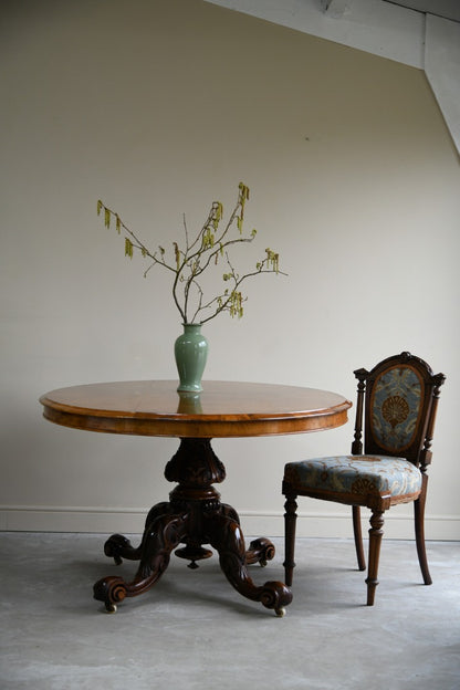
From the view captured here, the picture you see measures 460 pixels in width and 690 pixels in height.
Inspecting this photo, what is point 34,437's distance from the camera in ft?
13.0

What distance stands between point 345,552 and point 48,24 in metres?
3.04

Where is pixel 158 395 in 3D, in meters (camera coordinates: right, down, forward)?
(-0.28, 0.20, 3.01)

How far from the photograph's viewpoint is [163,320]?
3982 millimetres

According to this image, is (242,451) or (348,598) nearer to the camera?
(348,598)

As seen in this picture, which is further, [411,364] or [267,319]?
[267,319]

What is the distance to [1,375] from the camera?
155 inches

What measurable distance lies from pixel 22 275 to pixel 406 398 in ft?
6.58

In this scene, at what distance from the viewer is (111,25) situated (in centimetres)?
398

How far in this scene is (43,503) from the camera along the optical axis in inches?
155

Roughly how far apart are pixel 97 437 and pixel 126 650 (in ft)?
5.40

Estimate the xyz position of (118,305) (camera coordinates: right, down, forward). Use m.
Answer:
(-0.57, -0.20, 3.97)

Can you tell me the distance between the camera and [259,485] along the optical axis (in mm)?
4012

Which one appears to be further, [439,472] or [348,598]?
[439,472]

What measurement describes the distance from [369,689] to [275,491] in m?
1.82

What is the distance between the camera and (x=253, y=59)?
4.02m

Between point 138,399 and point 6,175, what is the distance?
172 cm

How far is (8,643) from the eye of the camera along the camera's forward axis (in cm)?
249

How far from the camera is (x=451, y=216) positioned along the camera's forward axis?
160 inches

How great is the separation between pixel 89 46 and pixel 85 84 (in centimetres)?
20

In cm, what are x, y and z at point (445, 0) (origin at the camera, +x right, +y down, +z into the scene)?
(111, -177, 397)
